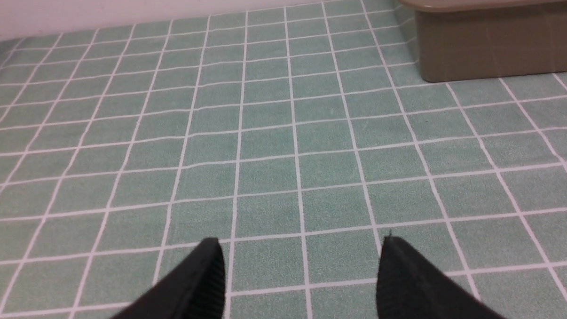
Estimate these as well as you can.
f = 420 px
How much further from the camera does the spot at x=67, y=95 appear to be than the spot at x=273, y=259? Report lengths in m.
About 0.164 m
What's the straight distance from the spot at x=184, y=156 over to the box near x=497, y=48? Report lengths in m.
About 0.278 m
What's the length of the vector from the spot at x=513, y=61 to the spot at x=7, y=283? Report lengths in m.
About 0.423 m
